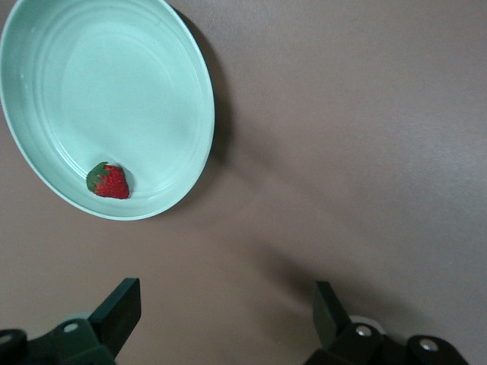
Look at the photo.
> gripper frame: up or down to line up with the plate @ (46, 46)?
Up
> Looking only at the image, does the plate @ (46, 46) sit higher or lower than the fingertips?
Higher
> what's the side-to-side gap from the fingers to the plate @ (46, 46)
Left: 16.2 centimetres
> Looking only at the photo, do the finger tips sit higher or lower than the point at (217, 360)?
Higher
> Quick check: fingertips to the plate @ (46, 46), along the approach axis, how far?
~10.3 centimetres
